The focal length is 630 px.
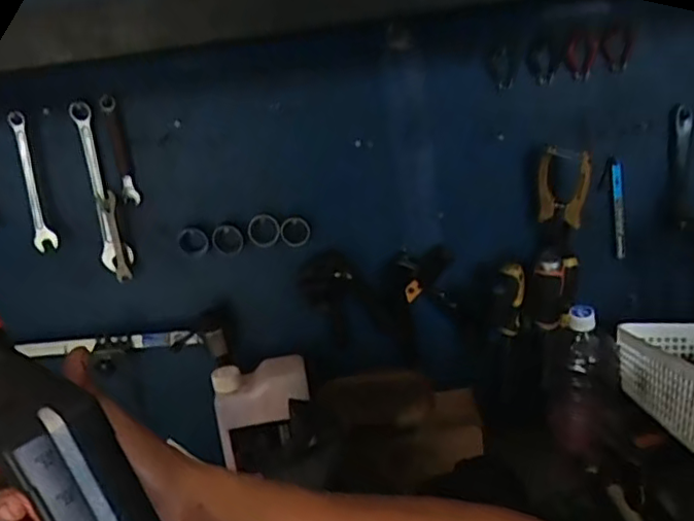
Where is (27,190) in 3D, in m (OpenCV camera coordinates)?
(-0.413, -0.090, 0.818)

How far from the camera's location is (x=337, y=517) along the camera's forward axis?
398 millimetres

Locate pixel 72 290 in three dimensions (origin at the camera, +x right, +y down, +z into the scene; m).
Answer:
(-0.372, 0.041, 0.857)

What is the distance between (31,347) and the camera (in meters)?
0.848

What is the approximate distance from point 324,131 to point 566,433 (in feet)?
1.690

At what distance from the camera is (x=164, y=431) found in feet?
3.006

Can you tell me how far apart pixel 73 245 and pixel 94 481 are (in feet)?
1.910

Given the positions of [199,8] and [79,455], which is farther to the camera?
[199,8]

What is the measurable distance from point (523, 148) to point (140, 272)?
0.533m

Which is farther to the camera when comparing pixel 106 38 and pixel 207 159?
pixel 207 159

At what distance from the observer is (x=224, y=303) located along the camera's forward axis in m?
0.872

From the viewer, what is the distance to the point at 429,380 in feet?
2.838

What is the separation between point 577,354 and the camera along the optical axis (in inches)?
32.76

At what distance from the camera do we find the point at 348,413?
78.5 centimetres

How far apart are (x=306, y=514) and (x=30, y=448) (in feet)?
0.570

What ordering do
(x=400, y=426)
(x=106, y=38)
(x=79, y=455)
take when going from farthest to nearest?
(x=400, y=426) → (x=106, y=38) → (x=79, y=455)

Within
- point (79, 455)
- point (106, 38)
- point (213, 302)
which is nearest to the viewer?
point (79, 455)

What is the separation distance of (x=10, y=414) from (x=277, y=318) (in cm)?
54.4

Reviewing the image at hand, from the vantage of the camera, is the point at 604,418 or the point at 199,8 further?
the point at 604,418

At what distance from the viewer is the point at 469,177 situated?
2.571 feet

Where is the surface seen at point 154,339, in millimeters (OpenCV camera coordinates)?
(-260, 107, 856)

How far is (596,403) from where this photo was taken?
790mm

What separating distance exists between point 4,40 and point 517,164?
22.16 inches
